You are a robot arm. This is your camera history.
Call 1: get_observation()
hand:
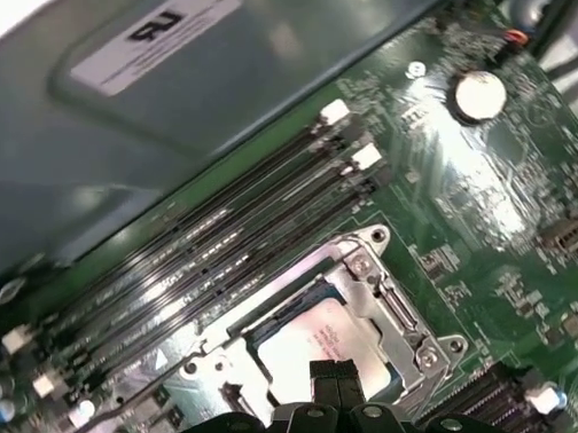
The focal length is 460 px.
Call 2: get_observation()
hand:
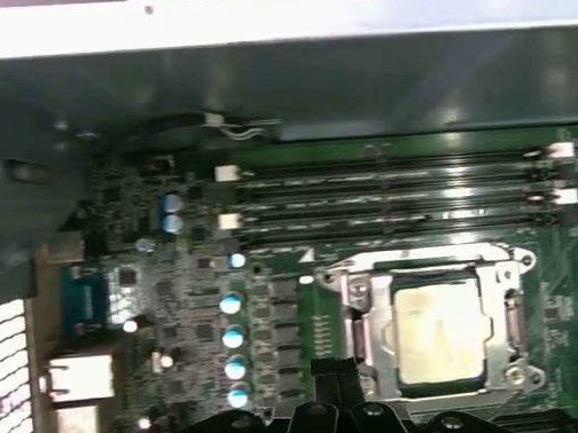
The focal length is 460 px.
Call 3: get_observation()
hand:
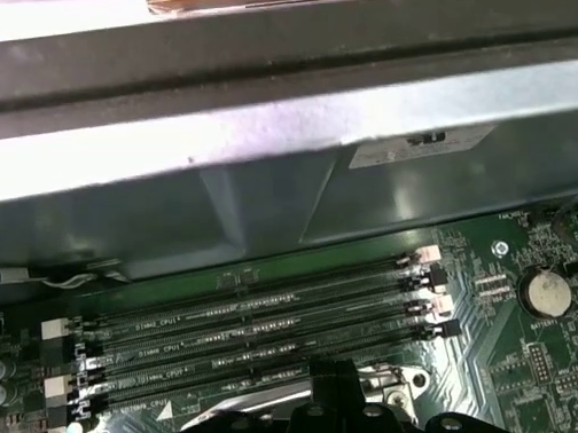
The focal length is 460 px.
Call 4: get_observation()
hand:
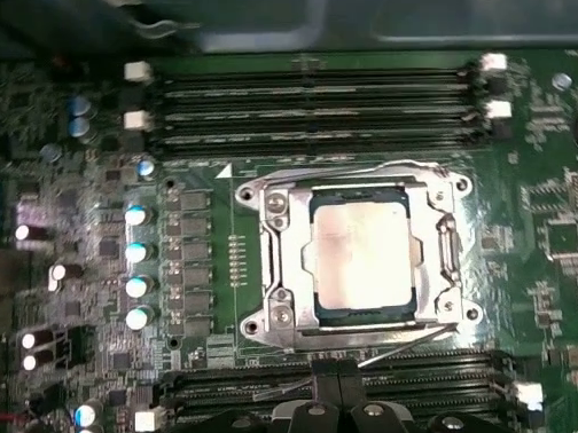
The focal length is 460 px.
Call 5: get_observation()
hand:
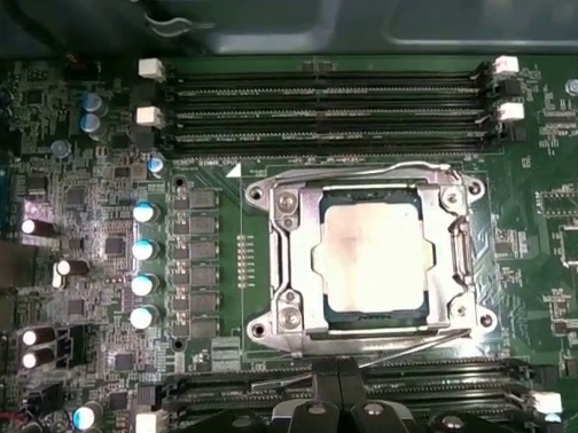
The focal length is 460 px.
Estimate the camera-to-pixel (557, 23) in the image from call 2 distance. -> 61 mm
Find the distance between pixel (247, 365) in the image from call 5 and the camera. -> 184 mm
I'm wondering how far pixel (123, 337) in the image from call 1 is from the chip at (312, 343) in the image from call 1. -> 77 mm
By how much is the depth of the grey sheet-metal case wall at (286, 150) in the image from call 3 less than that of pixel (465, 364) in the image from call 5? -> 131 mm
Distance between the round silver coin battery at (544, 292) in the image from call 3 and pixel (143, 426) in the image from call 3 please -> 176 mm
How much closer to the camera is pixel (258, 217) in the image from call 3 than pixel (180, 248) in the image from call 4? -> 61 mm
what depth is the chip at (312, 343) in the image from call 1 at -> 180 mm
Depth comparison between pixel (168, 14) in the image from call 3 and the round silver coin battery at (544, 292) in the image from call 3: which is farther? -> pixel (168, 14) in the image from call 3
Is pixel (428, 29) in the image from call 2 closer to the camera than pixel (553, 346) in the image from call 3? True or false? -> true
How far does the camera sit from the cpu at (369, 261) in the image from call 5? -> 182 mm
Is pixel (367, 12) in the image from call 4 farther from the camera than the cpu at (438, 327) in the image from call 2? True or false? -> false
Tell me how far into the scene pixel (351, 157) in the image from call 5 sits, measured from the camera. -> 195 mm
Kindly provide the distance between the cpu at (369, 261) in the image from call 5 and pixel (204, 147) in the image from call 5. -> 83 mm
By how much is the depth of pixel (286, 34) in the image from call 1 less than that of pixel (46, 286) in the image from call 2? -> 71 mm
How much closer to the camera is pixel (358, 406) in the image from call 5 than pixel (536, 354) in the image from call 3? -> 79 mm
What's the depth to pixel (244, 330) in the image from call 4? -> 190 mm
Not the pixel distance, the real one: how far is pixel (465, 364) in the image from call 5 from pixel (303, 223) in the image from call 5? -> 87 mm
